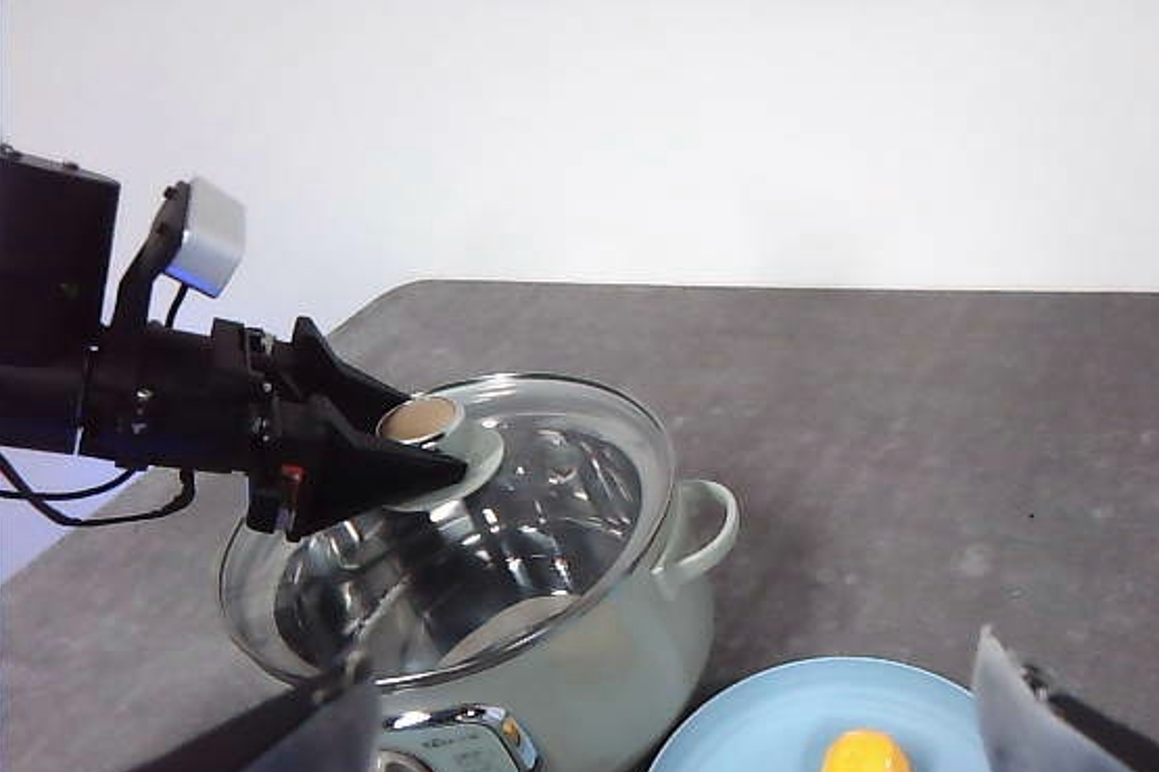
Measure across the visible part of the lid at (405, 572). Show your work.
True span: about 23.2 cm
Opposite edges: (268, 670), (641, 404)
Apparent span = sqrt((641 - 268)^2 + (670 - 404)^2) = 458 px
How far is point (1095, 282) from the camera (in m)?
0.763
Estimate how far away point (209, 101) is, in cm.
102.9
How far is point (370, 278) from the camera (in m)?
1.128
